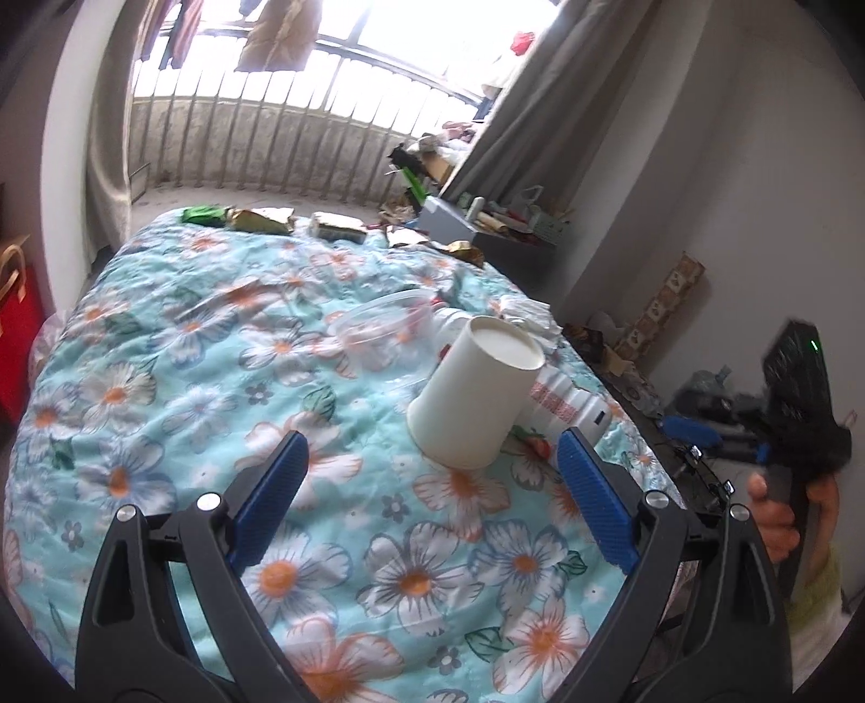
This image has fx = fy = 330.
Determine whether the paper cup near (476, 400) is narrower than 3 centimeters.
No.

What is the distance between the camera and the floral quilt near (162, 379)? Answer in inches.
6.5

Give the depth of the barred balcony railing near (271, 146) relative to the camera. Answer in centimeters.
168.2

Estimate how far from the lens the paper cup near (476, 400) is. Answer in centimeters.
19.5

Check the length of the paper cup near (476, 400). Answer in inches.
4.1

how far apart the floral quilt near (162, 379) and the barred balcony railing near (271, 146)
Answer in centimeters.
218.1

